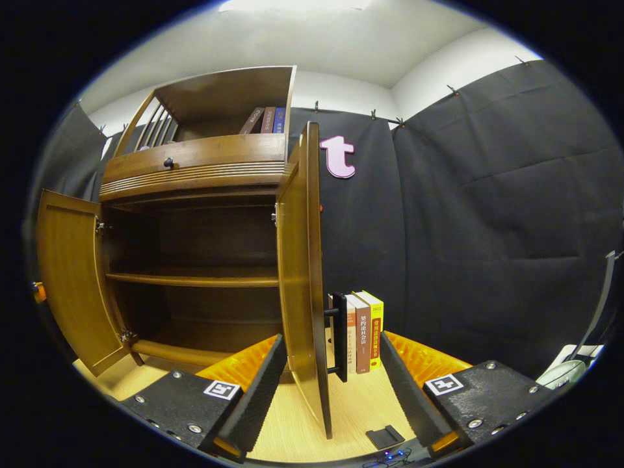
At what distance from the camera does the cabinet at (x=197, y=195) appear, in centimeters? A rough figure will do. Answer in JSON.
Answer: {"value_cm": 44}
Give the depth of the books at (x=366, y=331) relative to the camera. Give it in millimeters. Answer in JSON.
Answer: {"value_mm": 514}
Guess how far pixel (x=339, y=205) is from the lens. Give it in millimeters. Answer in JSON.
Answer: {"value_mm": 1052}
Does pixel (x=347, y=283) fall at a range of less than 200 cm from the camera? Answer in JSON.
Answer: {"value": true}
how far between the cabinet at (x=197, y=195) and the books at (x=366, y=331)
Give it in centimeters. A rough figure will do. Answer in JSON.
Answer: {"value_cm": 60}
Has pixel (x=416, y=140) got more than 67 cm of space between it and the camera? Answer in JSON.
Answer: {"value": true}
